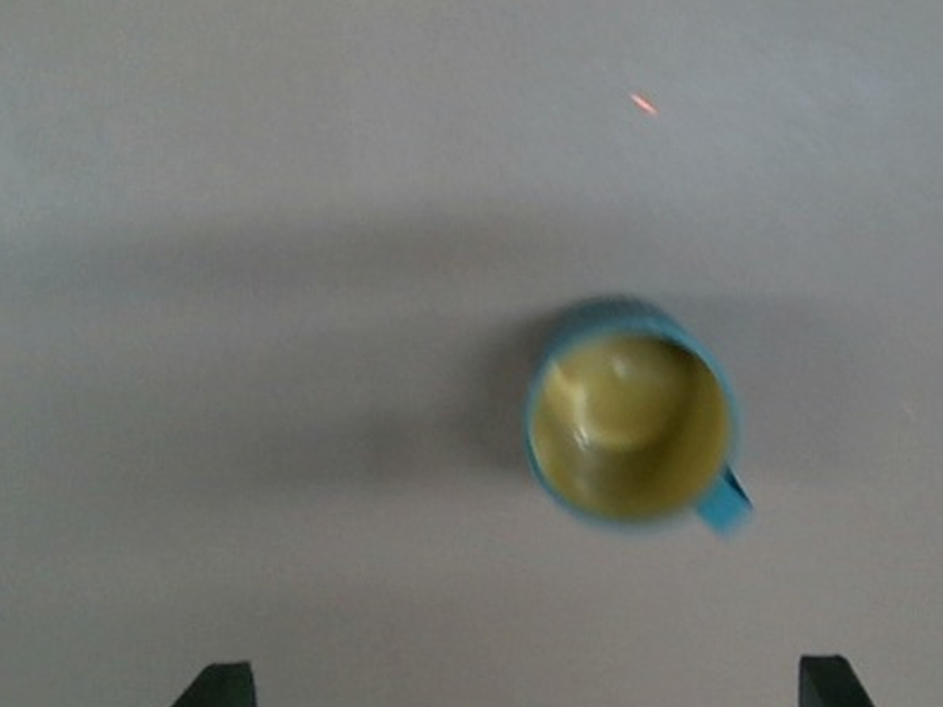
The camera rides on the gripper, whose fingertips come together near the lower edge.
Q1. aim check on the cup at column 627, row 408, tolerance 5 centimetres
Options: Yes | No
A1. Yes

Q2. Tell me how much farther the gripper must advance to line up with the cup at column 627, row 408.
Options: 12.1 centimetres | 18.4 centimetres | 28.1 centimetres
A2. 28.1 centimetres

